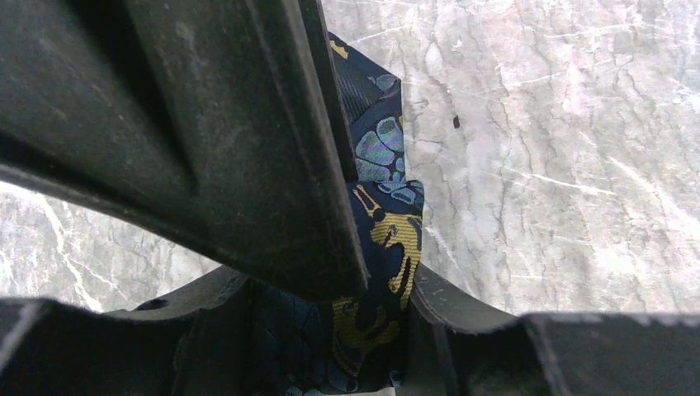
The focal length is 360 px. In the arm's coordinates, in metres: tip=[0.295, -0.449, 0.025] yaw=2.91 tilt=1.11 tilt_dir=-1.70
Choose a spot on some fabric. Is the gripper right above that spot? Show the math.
Fabric: pixel (328, 346)
Where the gripper would land: (334, 241)
Error right in the image ≈ 0.009 m
Error up in the image ≈ -0.034 m
Image right, in the arm's axes = (cos(yaw), sin(yaw)) = (cos(2.91), sin(2.91)) = (-0.973, 0.230)
Image up, in the arm's axes = (-sin(yaw), cos(yaw)) = (-0.230, -0.973)
Move = error right × image right + error up × image up = 0.009 × (-0.973, 0.230) + (-0.034) × (-0.230, -0.973) = (-0.001, 0.035) m
Target = tip + move = (0.295, -0.449) + (-0.001, 0.035) = (0.294, -0.414) m
Length of the move = √((-0.001)² + 0.035²) = 0.035 m
Lined up (within 0.02 m)? 0.035 ≥ 0.02, so no
